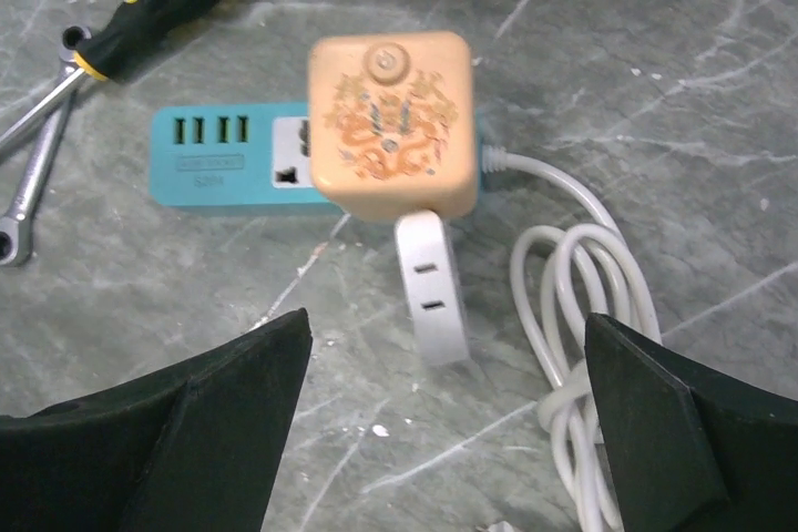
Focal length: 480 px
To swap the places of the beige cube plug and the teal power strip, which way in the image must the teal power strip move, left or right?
Right.
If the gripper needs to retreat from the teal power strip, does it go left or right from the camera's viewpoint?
Right.
